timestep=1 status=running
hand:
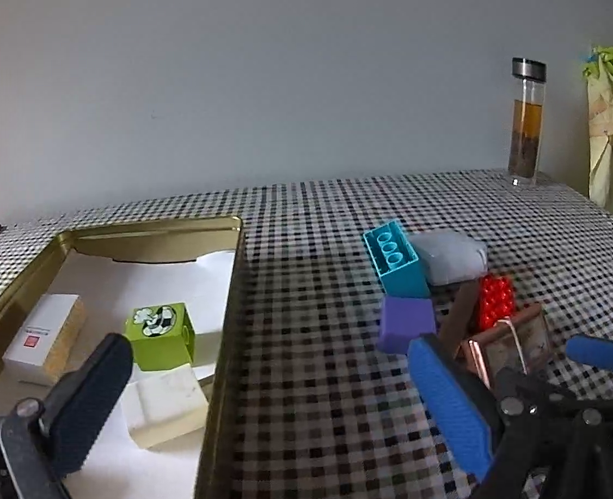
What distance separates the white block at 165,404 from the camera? about 5.8in
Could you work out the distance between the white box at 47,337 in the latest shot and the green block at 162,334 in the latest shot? about 3.7in
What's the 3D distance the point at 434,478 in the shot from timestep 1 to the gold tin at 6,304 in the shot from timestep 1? about 12.5in
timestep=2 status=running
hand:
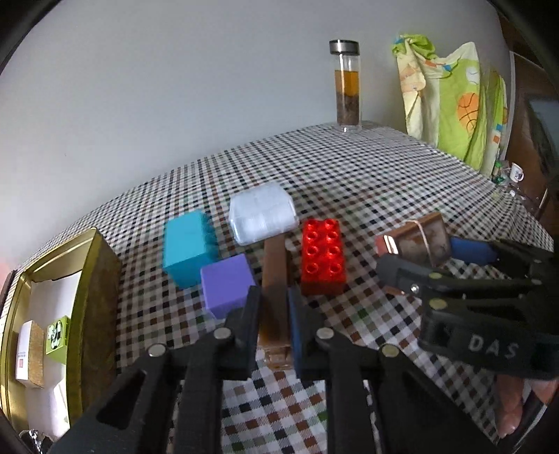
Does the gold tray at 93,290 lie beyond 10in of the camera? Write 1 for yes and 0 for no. 0
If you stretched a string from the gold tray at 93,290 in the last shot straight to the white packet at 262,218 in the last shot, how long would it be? about 6.2in
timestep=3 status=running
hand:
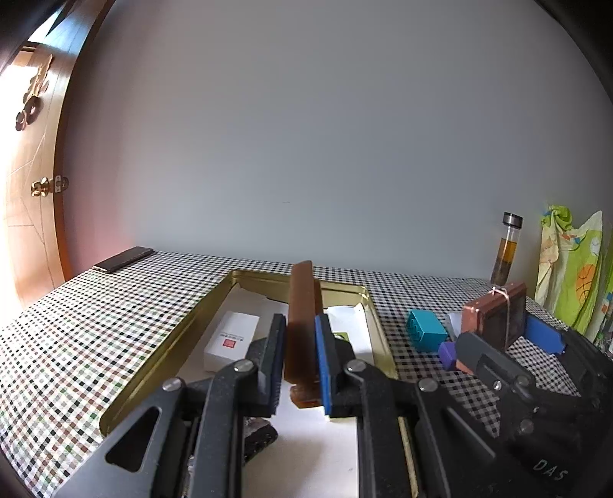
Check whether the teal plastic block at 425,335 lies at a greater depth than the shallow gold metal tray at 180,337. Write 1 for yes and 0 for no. 1
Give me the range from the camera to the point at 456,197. about 18.7in
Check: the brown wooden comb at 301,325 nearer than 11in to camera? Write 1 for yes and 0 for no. 1
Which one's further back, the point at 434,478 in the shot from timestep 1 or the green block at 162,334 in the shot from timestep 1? the green block at 162,334 in the shot from timestep 1
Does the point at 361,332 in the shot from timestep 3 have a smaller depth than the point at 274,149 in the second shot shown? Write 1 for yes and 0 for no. 1
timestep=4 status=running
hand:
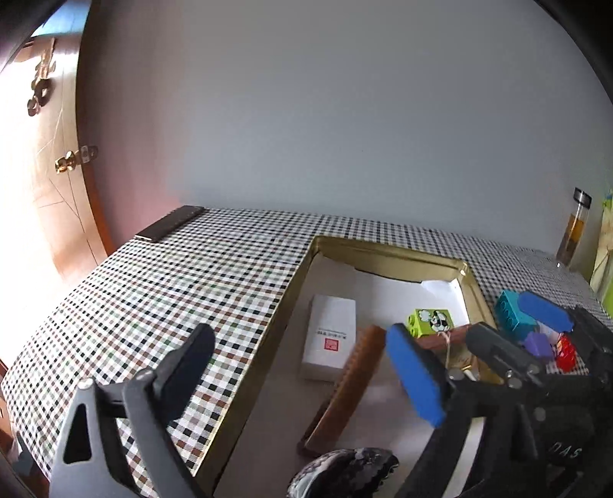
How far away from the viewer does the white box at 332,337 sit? about 6.9in
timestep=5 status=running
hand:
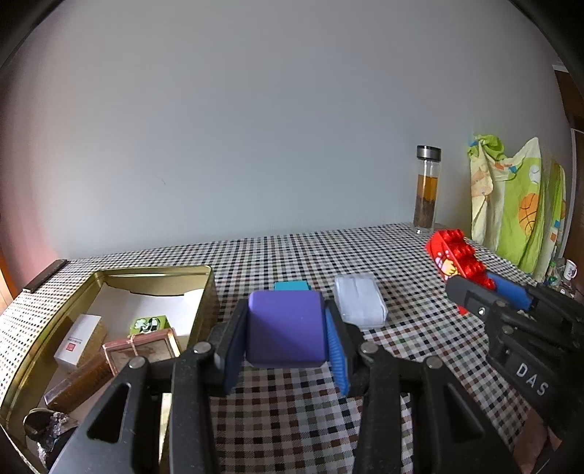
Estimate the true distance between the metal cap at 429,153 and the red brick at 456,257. about 16.1in
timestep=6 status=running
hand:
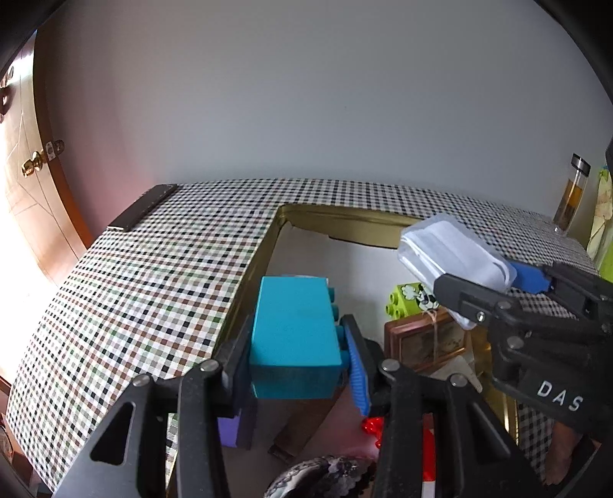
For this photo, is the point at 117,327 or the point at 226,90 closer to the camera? the point at 117,327
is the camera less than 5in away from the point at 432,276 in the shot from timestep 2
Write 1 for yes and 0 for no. 1
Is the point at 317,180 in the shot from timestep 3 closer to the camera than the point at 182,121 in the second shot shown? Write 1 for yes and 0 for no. 0
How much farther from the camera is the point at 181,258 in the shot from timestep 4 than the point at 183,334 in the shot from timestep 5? 4.6in
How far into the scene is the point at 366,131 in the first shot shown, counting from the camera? about 18.8in
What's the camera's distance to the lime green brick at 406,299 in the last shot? about 6.4in
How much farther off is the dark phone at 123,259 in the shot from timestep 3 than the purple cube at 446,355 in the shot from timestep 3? about 7.9in
